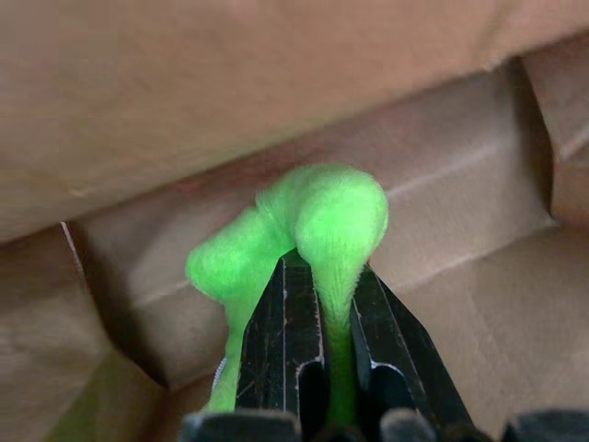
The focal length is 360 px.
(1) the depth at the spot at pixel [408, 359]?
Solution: 2.4 inches.
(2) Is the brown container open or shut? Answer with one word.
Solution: Open
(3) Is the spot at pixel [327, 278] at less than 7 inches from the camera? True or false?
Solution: True.
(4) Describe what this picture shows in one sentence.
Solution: A black gripper has hold of a bright green, fuzzy plush item in what looks like a brown paper bag or cardboard box.
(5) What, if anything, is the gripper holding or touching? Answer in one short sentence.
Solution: The gripper is holding a soft, bright green plush item.
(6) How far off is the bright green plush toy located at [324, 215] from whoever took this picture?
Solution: 3.1 inches.
